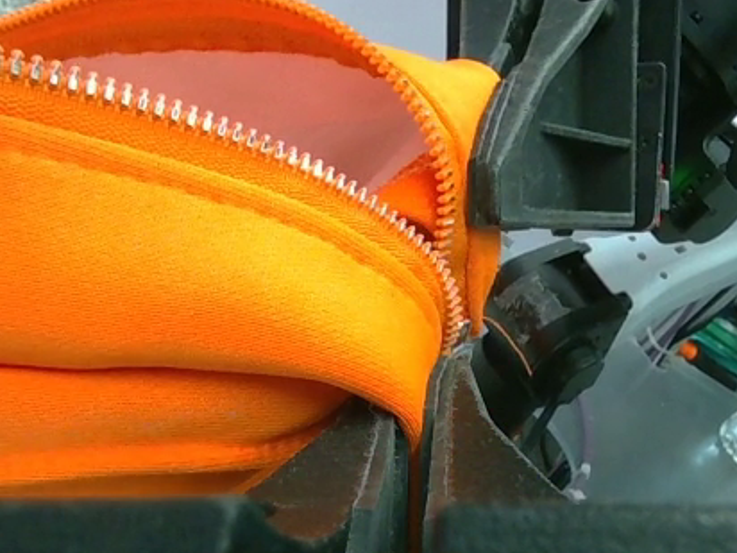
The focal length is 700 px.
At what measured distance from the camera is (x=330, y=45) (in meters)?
0.135

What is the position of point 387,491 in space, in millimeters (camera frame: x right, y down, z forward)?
(2, 26, 84)

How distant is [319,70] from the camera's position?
0.141 meters

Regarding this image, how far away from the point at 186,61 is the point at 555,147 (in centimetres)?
9.1

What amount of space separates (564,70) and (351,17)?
510 mm

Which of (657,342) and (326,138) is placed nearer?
(326,138)

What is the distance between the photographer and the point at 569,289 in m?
0.422

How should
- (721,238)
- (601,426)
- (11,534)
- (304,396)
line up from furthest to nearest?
(601,426) > (721,238) > (304,396) > (11,534)

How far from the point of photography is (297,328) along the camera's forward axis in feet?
0.319

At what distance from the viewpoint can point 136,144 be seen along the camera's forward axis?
0.296 feet

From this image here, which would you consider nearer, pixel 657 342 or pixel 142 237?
pixel 142 237

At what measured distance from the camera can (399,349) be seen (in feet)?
0.361

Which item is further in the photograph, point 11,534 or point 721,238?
point 721,238

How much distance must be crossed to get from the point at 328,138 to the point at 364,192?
45mm

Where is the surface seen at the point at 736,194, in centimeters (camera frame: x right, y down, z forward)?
(18.0, -4.1, 32.4)

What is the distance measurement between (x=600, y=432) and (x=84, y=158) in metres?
0.582

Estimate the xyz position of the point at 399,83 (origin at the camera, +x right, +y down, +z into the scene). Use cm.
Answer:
(0.6, -3.7, 13.6)

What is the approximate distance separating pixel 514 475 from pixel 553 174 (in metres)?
0.111

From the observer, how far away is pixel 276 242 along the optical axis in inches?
3.84

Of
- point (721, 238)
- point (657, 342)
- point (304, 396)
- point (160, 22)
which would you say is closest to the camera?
point (304, 396)

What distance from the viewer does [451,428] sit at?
10.0cm

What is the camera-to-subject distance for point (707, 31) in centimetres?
26.6
